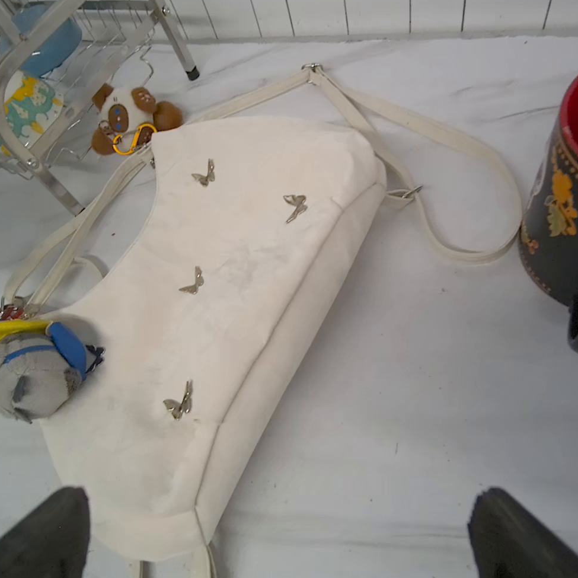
Question: Left or right: where is the cream-white bag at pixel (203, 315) relative to the jaws? Format: JSON
Answer: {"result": "left"}

Question: Along the approach direction, how far must the gripper still advance to reach the cream-white bag, in cm? Format: JSON
Answer: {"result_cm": 21.4}

